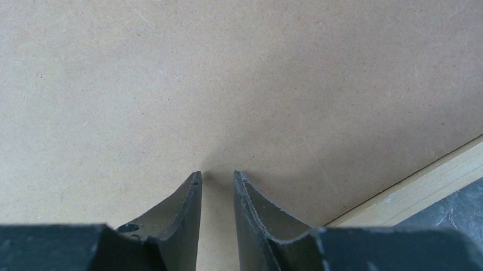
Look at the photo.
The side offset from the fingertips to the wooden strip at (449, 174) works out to 11.9 cm to the right.
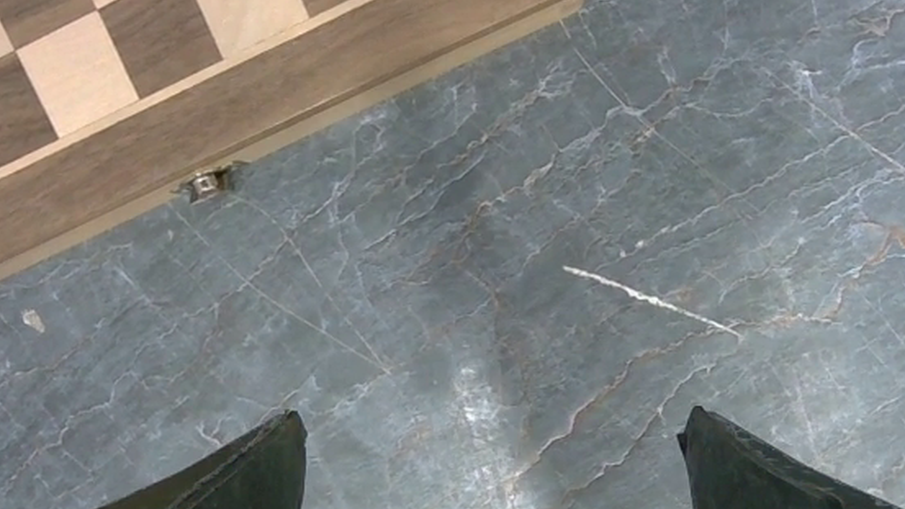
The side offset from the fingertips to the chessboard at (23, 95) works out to 15.4 cm to the left.
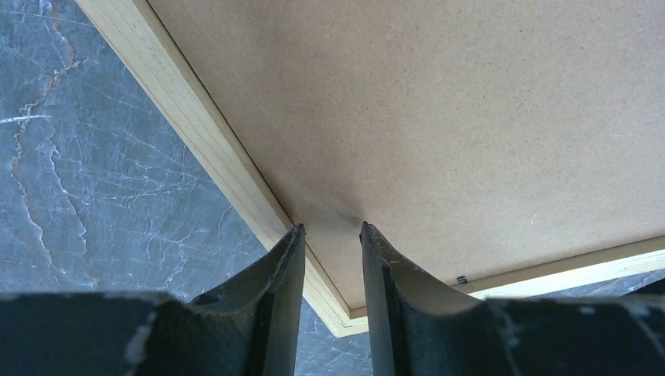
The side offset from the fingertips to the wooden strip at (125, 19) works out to 6.1 cm to the left.
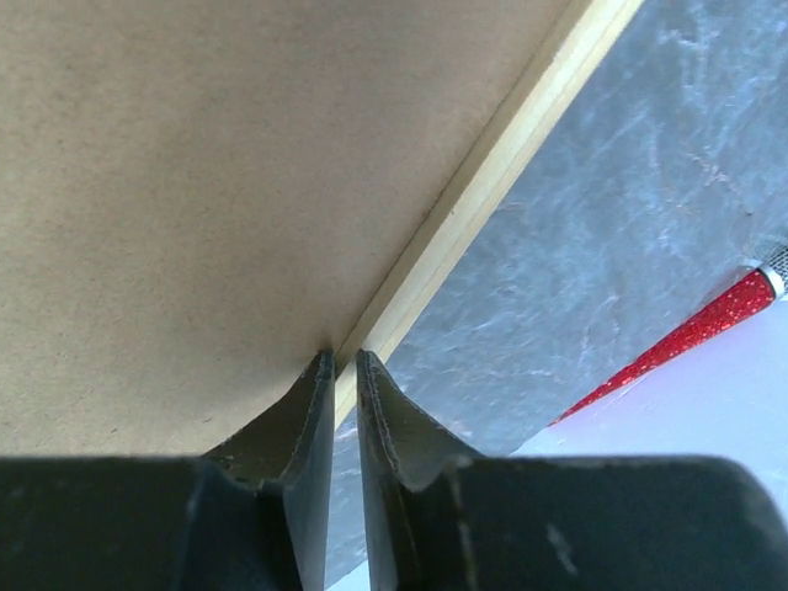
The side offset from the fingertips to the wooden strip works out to 5.8 cm to the right.
